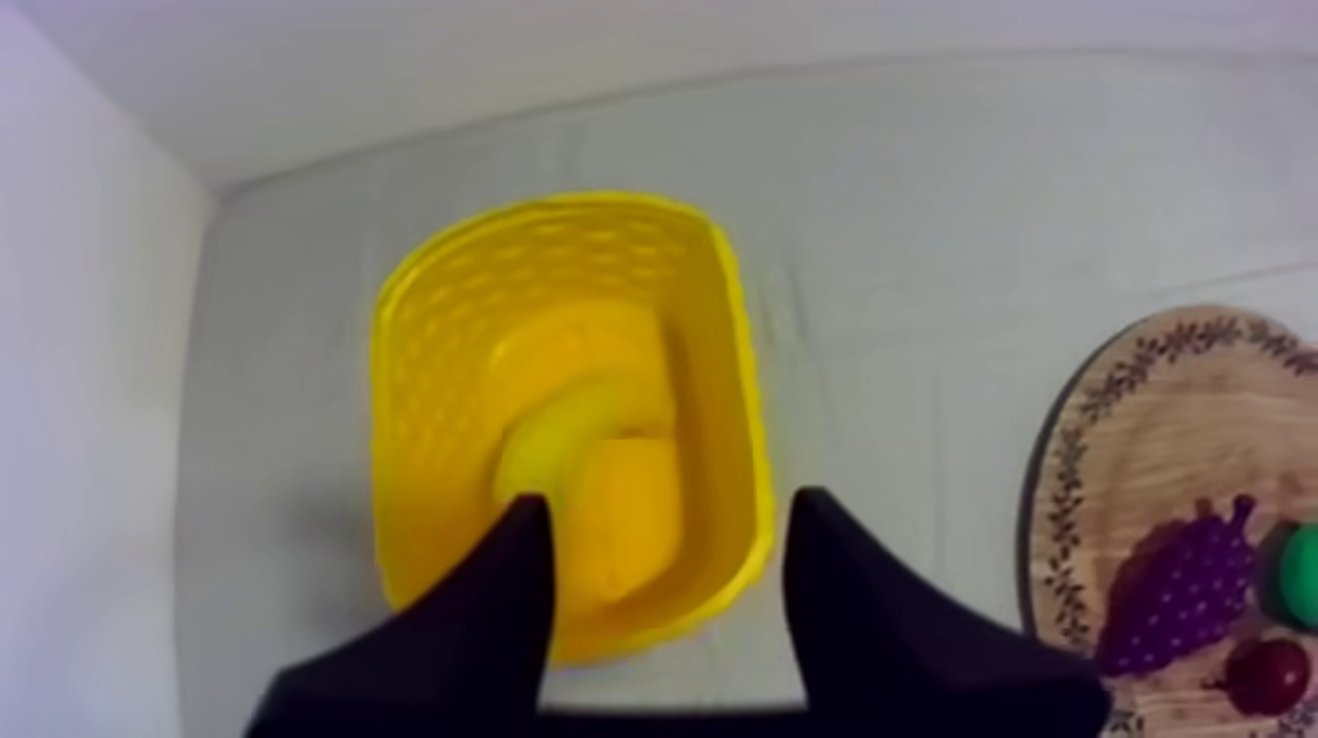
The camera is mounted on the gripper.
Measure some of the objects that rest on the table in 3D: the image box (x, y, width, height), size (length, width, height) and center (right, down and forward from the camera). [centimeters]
1. yellow plastic basket: [371, 192, 402, 471]; [22.8, 19.2, 11.8]; [-4.5, 3.7, 40.5] cm

